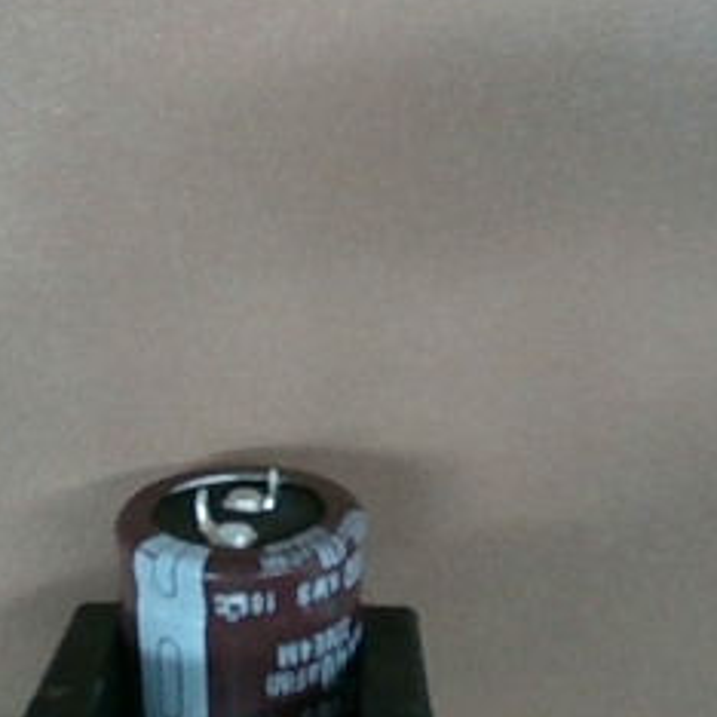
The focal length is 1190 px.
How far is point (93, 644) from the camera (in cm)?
14.9
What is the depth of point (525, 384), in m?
0.17
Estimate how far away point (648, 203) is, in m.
0.17
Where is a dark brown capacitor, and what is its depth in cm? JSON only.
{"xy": [246, 654], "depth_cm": 13.4}
